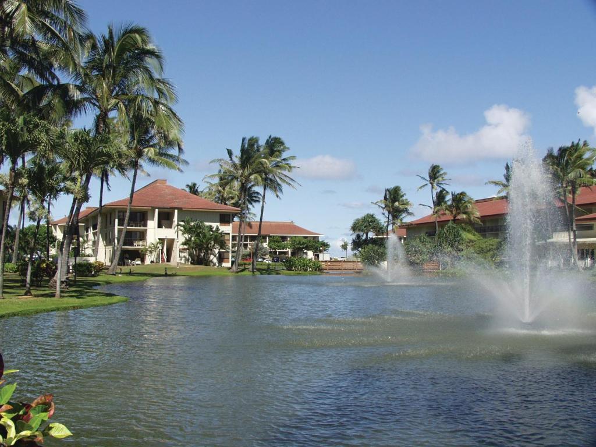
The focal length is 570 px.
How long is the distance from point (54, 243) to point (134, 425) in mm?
73097

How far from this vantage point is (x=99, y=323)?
58.7 ft

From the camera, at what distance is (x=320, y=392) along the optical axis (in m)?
10.0

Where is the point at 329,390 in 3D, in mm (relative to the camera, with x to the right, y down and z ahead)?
(565, 2972, 10117)

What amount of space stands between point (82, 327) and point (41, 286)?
1499 cm

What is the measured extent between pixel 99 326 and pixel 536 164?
16.7 meters

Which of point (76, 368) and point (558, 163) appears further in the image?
point (558, 163)

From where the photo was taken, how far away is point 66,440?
7730 millimetres

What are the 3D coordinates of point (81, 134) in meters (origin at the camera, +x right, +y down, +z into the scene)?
(-9.06, -3.72, 23.80)

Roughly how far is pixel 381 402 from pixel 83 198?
67.3ft

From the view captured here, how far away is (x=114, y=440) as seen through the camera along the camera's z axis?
25.2 feet

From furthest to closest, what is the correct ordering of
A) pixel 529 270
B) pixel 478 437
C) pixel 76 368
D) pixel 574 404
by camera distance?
pixel 529 270 → pixel 76 368 → pixel 574 404 → pixel 478 437

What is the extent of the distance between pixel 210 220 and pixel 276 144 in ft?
38.2

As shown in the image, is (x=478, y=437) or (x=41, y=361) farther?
(x=41, y=361)

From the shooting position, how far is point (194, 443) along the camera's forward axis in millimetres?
7621

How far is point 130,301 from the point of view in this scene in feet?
82.2

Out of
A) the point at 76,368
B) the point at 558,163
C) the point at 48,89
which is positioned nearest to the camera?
the point at 76,368

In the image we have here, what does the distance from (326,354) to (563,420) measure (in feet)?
18.8

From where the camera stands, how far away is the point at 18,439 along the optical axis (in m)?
4.16

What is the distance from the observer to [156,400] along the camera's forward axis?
9477 millimetres

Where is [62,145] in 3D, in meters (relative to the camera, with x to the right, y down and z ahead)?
(-10.00, -3.30, 24.11)

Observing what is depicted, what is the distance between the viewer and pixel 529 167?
71.3ft

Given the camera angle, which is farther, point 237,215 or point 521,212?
point 237,215
